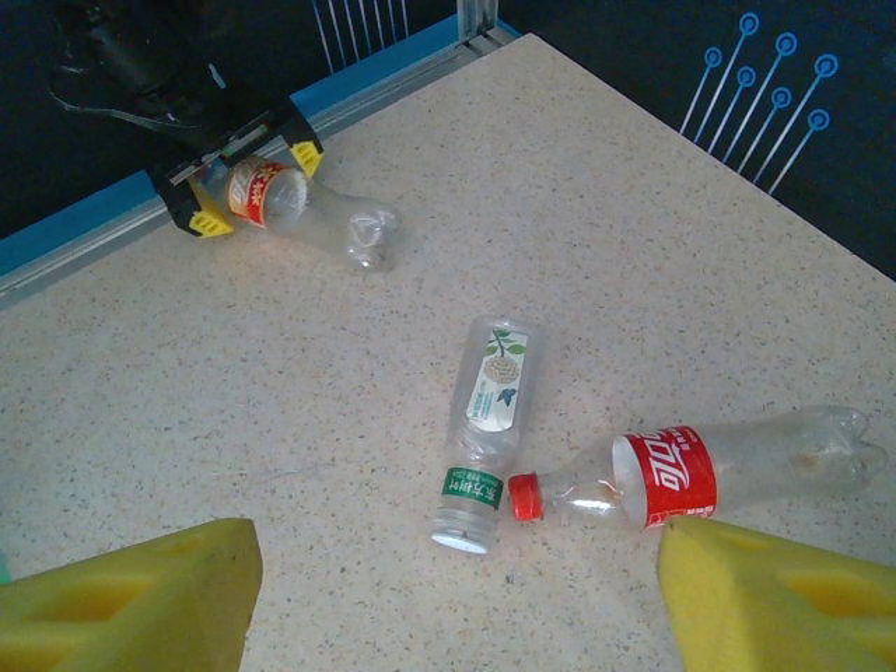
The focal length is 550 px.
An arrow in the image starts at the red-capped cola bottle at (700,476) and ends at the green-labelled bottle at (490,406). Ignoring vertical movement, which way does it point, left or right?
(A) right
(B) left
(B)

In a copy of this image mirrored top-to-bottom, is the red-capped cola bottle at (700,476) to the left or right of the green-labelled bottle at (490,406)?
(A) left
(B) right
(B)

